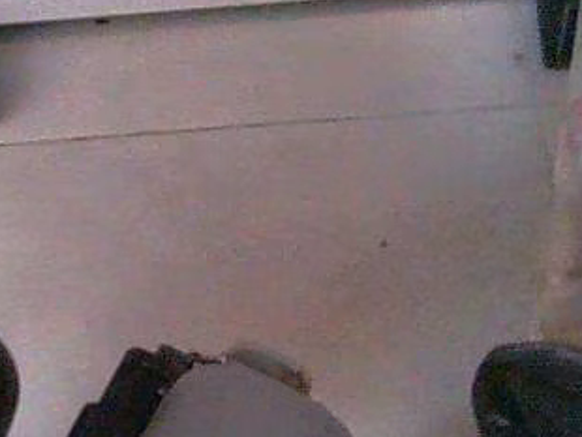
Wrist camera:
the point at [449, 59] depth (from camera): 622mm
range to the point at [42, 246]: 544mm
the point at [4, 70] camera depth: 565mm
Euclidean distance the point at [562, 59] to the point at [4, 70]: 424mm
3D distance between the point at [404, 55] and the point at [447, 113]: 56mm
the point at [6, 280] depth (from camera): 533mm
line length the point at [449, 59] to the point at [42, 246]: 345mm
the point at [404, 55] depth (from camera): 617mm
